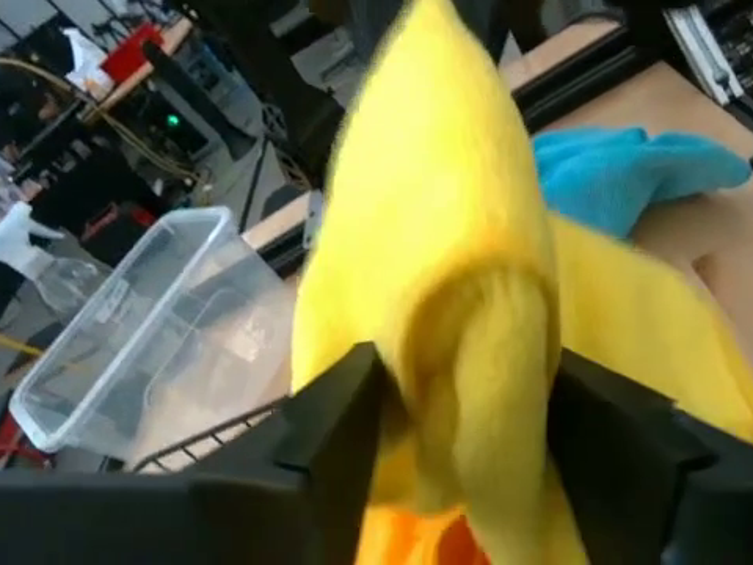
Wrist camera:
My hand camera: how far up or down to the yellow towel seen at <457, 336> from my aim?
up: 0.02 meters
